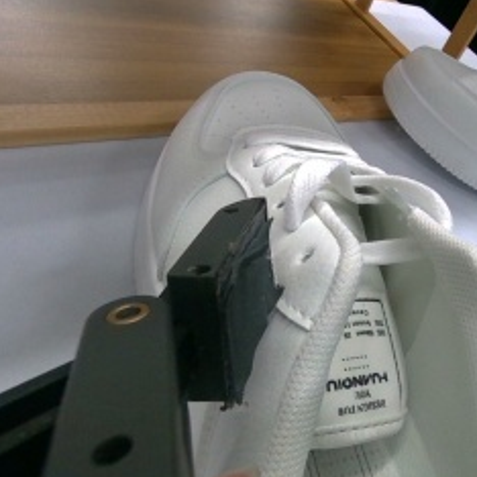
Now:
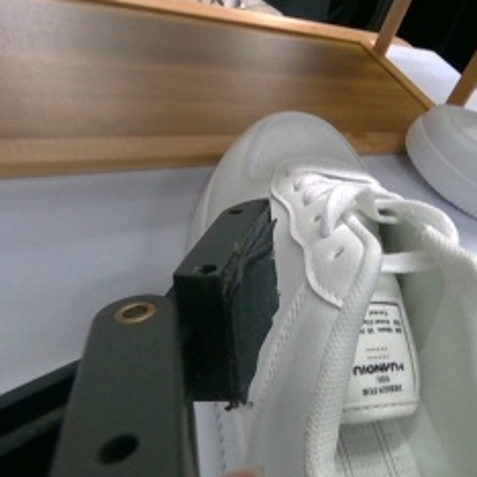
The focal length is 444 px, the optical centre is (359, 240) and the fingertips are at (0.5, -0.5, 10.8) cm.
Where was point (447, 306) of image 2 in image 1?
[438, 304]
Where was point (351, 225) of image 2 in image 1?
[323, 216]
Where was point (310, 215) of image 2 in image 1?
[273, 200]
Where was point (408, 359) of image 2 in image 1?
[393, 367]
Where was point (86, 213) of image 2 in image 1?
[15, 194]
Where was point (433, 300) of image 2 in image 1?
[422, 296]
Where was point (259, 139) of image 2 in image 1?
[217, 104]
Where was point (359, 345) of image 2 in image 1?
[335, 355]
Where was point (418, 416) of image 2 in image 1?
[405, 430]
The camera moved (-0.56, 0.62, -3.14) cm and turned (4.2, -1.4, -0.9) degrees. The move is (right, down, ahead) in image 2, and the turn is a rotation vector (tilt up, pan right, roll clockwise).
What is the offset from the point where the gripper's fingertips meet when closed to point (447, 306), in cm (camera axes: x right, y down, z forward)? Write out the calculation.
In image 1: (438, 304)
Lens distortion: small
Corrected for the turn = (438, 304) rotated by (-4.2, 1.4, 0.9) degrees = (449, 339)
Parallax in y = 339 - 306 = 33 px
Pixels from centre = 339 - 240 = 99 px
Depth = (focal length × move down - pixels from centre × move ahead) / parallax = (444 × 0.62 - 99 × (-3.14)) / 33 = (275.28 - (-310.86)) / 33 = 586.14 / 33 = 17.8 cm
Right of the camera = (x - centre x) × depth / focal length = (447 - 359) × 17.8 / 444 = 3.5 cm
Down from the camera = (y - centre y) × depth / focal length = (306 - 240) × 17.8 / 444 = 2.6 cm
From the fingertips = (right, down, depth) - fingertips = (3.5, 2.6, 17.8) - (0.5, -0.5, 10.8) = (3.0, 3.1, 7.0) cm
Would the fingertips close on that exact spot? no
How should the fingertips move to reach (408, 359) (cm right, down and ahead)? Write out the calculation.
In image 1: (393, 367)
Lens distortion: small
Corrected for the turn = (393, 367) rotated by (-4.2, 1.4, 0.9) degrees = (403, 404)
Parallax in y = 404 - 359 = 45 px
Pixels from centre = 404 - 240 = 164 px
Depth = (focal length × move down - pixels from centre × move ahead) / parallax = (444 × 0.62 - 164 × (-3.14)) / 45 = (275.28 - (-514.96)) / 45 = 790.24 / 45 = 17.6 cm
Right of the camera = (x - centre x) × depth / focal length = (408 - 359) × 17.6 / 444 = 1.9 cm
Down from the camera = (y - centre y) × depth / focal length = (359 - 240) × 17.6 / 444 = 4.7 cm
From the fingertips = (right, down, depth) - fingertips = (1.9, 4.7, 17.6) - (0.5, -0.5, 10.8) = (1.4, 5.2, 6.8) cm
Would the fingertips close on that exact spot? no
